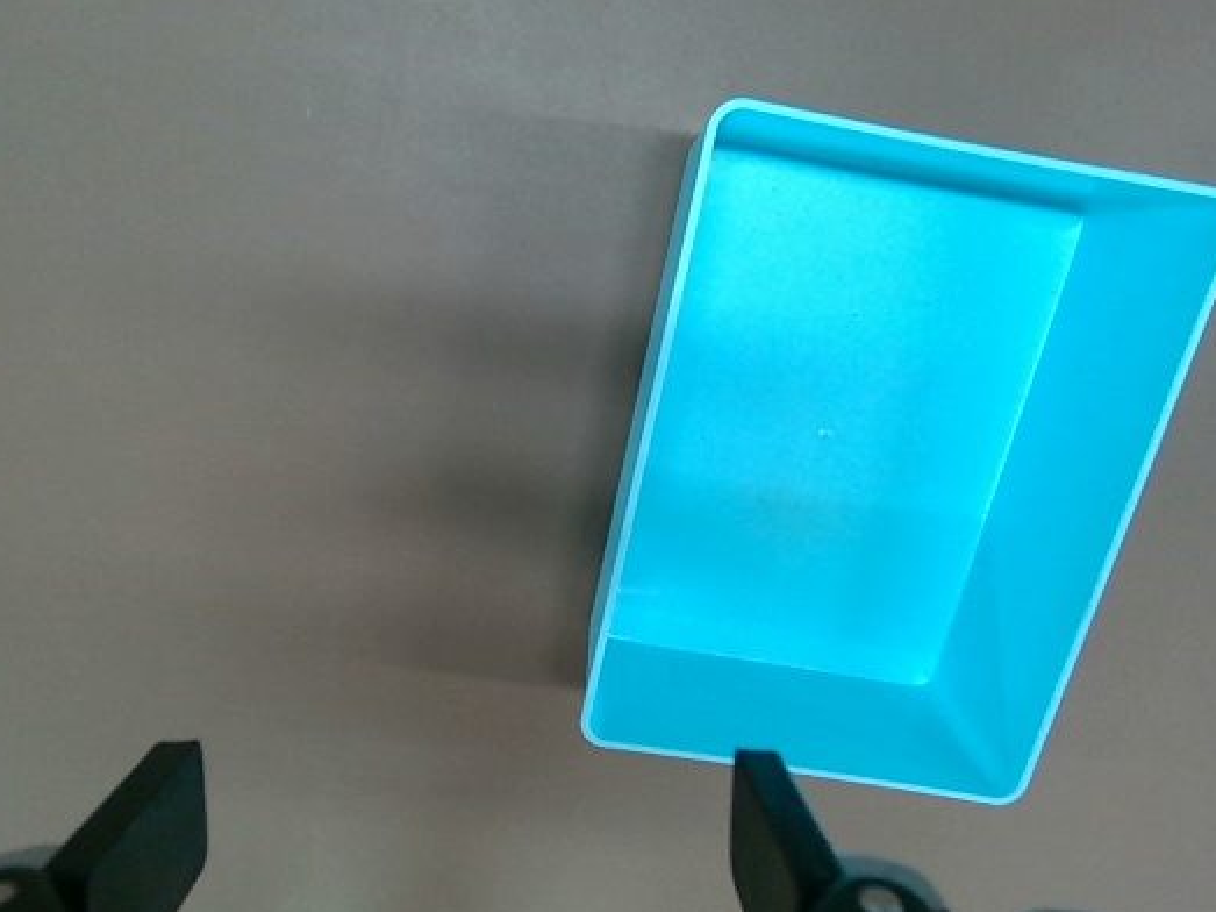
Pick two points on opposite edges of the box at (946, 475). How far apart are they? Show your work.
Actual size ~ 24.5 cm
Endpoints: (636, 410), (1130, 514)
Size in pixels = sqrt((1130 - 636)**2 + (514 - 410)**2) = 505 px
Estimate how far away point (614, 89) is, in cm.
47.0
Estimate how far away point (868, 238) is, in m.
0.492
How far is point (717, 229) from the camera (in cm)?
49.1
